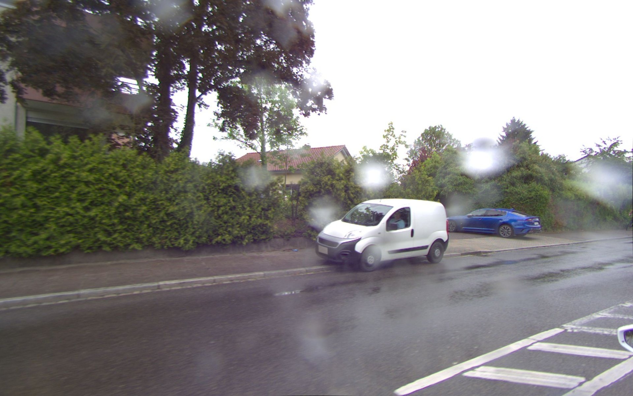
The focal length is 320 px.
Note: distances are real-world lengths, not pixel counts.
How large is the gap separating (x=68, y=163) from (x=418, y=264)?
28.9ft

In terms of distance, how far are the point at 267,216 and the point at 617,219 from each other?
1172 inches

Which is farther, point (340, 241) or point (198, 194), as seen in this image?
point (198, 194)

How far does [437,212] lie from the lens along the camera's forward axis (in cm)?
929

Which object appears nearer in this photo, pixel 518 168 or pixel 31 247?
pixel 31 247

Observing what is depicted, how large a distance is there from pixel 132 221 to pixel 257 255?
3.23 m

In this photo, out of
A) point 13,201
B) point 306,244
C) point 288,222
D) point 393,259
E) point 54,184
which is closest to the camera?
point 13,201

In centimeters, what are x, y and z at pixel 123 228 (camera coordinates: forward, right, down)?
(807, -485, 68)

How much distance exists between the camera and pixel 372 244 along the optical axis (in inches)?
310

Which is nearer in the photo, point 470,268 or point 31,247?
point 31,247

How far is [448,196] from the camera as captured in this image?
20841 mm

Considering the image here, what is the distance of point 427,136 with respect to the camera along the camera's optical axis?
5988cm

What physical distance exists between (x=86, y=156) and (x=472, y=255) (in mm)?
10877

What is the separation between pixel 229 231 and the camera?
9202mm

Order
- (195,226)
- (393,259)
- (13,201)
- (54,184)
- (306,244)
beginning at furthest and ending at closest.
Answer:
(306,244) → (393,259) → (195,226) → (54,184) → (13,201)

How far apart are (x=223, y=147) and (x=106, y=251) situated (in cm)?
390

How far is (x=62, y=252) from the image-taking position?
7.51 m

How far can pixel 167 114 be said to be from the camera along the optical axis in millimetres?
8683

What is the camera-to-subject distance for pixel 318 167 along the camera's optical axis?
1099 cm

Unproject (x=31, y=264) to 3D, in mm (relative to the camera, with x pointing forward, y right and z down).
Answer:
(7189, -6372, 1354)

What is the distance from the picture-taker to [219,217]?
908 cm

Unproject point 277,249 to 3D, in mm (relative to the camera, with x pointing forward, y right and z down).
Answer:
(10046, -1295, 1453)

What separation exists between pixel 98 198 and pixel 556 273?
2303cm
